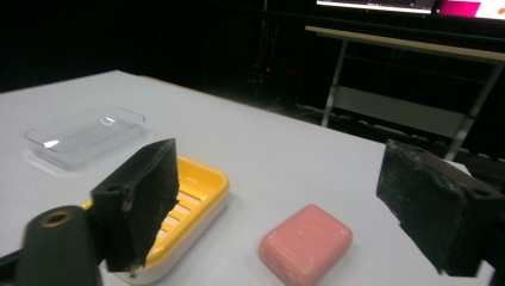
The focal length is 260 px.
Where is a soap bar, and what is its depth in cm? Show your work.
Pixel: (305, 243)
Edge pixels: (281, 224), (329, 268)
Apparent size = sqrt((329 - 281)**2 + (268 - 224)**2) = 65 px
Real size ~ 5.2 cm
Distance = focal length * real size / apparent size = 260 * 5.2 / 65 = 20.8 cm
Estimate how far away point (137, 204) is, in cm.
6.8
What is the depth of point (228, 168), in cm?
35.2
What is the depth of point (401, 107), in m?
1.647
